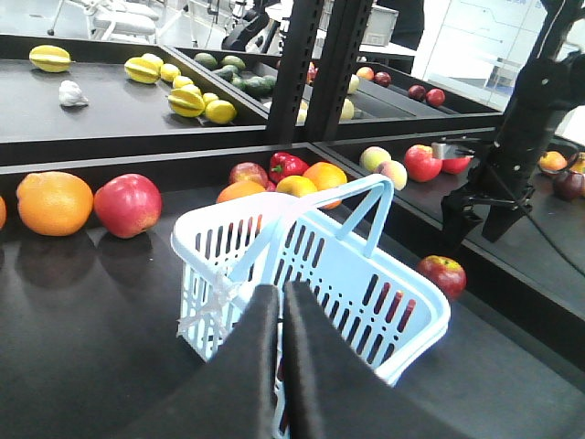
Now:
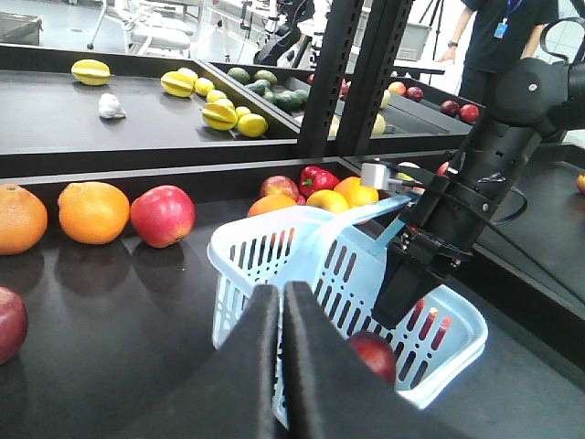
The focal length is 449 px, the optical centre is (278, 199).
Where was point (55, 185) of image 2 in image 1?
[13, 175]
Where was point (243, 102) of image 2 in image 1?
[210, 88]
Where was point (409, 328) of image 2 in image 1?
[376, 311]
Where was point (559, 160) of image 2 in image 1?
hidden
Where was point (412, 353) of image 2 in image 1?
[379, 336]
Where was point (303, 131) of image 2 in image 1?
[271, 117]
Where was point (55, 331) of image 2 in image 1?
[17, 326]
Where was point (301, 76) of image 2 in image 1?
[270, 61]
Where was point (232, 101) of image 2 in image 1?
[199, 88]
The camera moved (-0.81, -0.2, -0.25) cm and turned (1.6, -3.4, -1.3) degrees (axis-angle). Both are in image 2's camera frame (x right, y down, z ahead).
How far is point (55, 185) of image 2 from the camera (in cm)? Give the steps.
In image 1: (13, 175)
Lens distortion: small
Corrected for the turn = (13, 175) rotated by (-1.6, 3.4, 1.3) degrees = (48, 183)
Parallax in x = 48 - 55 = -7 px, too small to triangulate
Depth by eye: about 68.7 cm
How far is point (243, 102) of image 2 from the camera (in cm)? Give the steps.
In image 1: (210, 88)
Lens distortion: small
Corrected for the turn = (210, 88) rotated by (-1.6, 3.4, 1.3) degrees = (240, 101)
Parallax in x = 240 - 243 = -3 px, too small to triangulate
Depth by eye: about 133.5 cm
